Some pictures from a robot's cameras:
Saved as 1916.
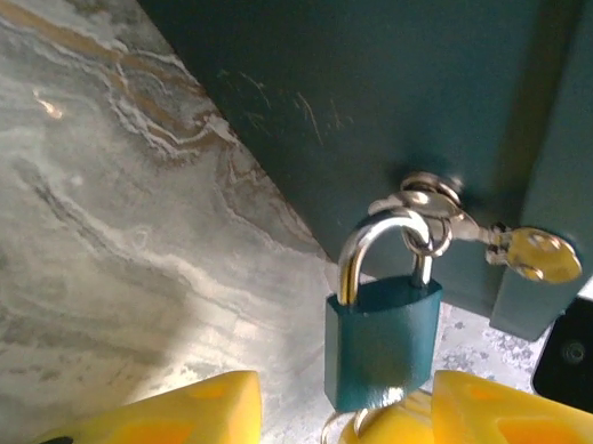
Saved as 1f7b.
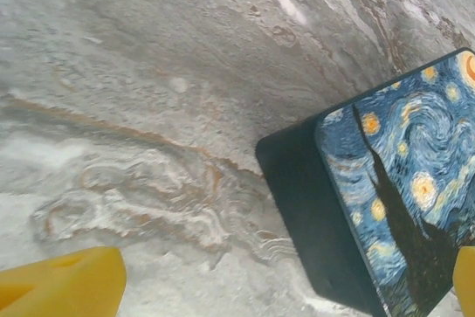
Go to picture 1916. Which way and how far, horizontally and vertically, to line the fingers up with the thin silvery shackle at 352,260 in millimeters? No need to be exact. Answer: Right 2mm, up 31mm
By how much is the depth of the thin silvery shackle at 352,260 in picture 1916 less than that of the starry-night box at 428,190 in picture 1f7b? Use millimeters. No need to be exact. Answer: 129mm
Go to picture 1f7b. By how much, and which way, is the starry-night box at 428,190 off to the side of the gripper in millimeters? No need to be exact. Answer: Right 89mm
